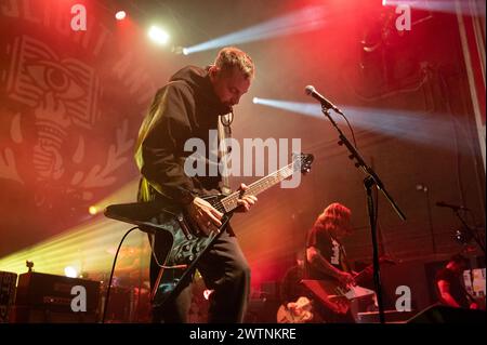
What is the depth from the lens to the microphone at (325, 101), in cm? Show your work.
Opposite edges: (307, 85), (340, 114)
Actual span across the view ~ 35.0 cm
Span in the image = sqrt((340 - 307)**2 + (114 - 85)**2) = 44 px
Focal length ~ 390 px
Distance from the camera = focal length * actual span / span in the image = 390 * 35.0 / 44 = 310.2 cm
